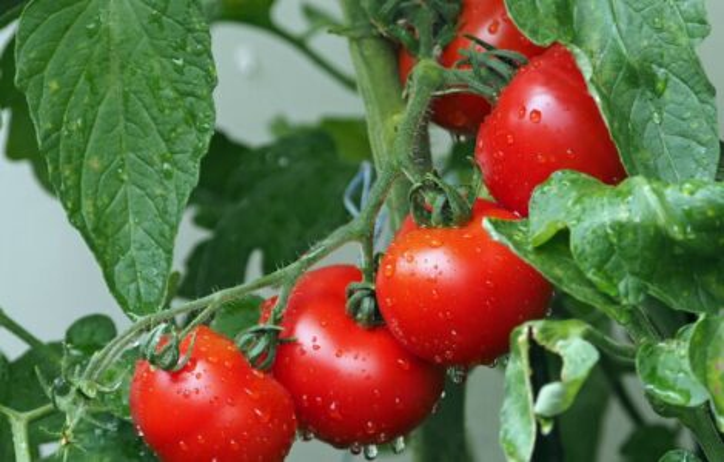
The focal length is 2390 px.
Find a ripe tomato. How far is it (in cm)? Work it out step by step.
Location: (348, 368)
Edges: (291, 293), (401, 435)
Apparent span = √((401 - 291)² + (435 - 293)²) = 180 px
Physical span ≈ 6.1 cm
Distance from the camera = focal length · physical span / apparent span = 2390 · 6.1 / 180 = 81.0 cm
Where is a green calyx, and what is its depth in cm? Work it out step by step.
Location: (439, 204)
Edges: (410, 194), (470, 214)
Apparent span = √((470 - 410)² + (214 - 194)²) = 63 px
Physical span ≈ 2.1 cm
Distance from the camera = focal length · physical span / apparent span = 2390 · 2.1 / 63 = 79.7 cm
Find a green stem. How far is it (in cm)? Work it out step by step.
Location: (262, 282)
Edges: (83, 374), (398, 174)
Apparent span = √((398 - 83)² + (374 - 174)²) = 373 px
Physical span ≈ 12.6 cm
Distance from the camera = focal length · physical span / apparent span = 2390 · 12.6 / 373 = 80.7 cm
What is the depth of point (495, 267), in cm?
76.9
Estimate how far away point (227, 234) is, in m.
1.114
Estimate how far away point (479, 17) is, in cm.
85.0
